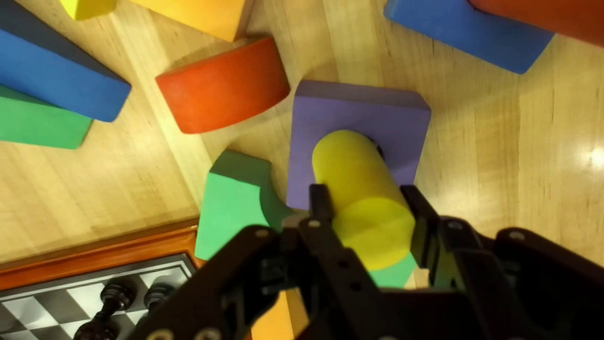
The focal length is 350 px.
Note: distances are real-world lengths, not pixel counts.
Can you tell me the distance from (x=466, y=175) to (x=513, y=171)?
0.030m

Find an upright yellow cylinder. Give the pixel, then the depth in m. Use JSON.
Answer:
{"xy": [375, 231], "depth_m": 0.143}

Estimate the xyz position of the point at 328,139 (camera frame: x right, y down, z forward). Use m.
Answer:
(0.015, -0.018, 0.197)

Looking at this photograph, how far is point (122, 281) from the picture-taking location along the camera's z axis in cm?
30.4

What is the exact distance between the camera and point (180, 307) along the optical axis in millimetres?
85

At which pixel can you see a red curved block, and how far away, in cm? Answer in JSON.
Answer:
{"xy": [227, 87], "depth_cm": 19.3}

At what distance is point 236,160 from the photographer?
242 millimetres

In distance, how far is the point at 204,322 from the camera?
8.1cm

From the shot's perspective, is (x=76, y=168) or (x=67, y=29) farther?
(x=76, y=168)

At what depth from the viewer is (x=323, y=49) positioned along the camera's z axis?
21.5 cm

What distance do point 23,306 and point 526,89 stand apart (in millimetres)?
463

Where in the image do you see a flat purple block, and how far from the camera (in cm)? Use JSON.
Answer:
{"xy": [400, 118], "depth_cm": 19.5}

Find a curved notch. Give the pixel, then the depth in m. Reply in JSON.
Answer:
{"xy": [231, 203], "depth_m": 0.230}

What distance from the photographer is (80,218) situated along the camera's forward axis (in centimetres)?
30.2

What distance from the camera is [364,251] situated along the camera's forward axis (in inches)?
5.77

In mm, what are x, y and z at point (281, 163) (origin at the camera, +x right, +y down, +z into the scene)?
(-15, -5, 256)

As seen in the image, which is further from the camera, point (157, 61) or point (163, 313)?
point (157, 61)

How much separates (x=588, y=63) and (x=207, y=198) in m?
0.246

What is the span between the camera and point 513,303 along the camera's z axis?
8.1 cm

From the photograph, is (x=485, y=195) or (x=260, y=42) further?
(x=485, y=195)
